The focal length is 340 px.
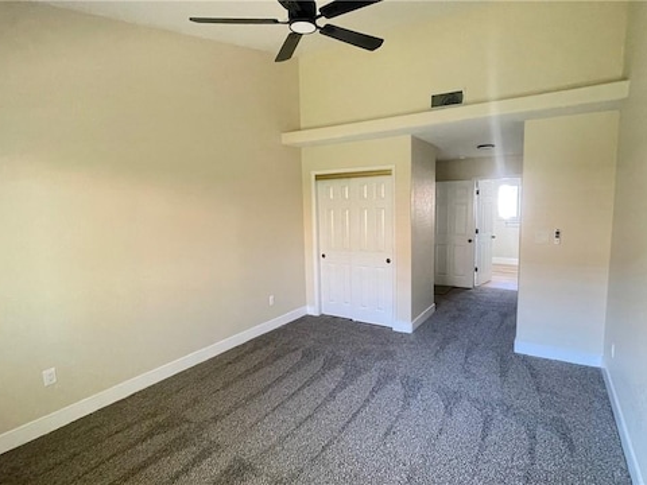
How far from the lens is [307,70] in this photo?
4532 millimetres

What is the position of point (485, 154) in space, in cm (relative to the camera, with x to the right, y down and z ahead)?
(272, -147, 548)

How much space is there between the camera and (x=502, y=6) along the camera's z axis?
10.3 feet

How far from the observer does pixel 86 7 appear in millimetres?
2682

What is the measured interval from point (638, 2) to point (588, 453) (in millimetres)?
3243

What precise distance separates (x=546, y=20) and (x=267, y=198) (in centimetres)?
336

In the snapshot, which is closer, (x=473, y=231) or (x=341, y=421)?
(x=341, y=421)

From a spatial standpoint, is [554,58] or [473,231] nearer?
[554,58]

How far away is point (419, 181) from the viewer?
424 centimetres

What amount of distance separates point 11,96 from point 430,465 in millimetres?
3575

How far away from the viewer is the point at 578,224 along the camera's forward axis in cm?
306

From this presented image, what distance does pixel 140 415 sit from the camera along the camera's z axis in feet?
9.17

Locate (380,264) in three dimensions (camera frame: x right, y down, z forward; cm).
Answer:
(77, 29, 442)

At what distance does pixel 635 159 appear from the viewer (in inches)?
87.0

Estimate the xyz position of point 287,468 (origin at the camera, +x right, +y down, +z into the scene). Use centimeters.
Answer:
(-21, 139, 214)

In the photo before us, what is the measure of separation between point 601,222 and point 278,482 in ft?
11.1

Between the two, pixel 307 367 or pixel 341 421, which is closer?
pixel 341 421

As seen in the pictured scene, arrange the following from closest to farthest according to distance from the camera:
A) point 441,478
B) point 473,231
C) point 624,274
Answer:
point 441,478
point 624,274
point 473,231

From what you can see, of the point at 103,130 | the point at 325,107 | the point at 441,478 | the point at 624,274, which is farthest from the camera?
the point at 325,107

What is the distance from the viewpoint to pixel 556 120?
10.1 feet

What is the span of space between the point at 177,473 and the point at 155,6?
3.34 meters

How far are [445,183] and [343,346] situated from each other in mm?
4013

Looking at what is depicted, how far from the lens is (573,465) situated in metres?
1.96
